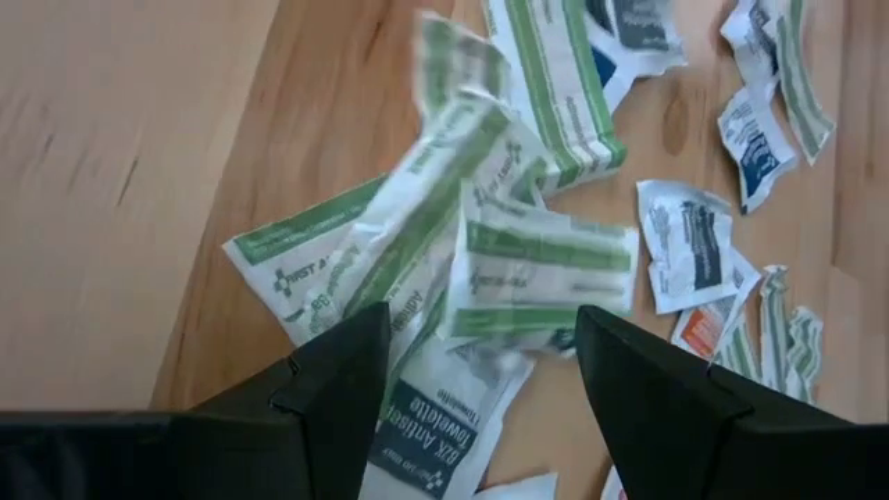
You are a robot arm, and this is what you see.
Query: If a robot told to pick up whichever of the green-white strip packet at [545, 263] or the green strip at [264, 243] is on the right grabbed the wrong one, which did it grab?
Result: The green strip.
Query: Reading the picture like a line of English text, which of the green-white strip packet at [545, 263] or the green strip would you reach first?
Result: The green strip.
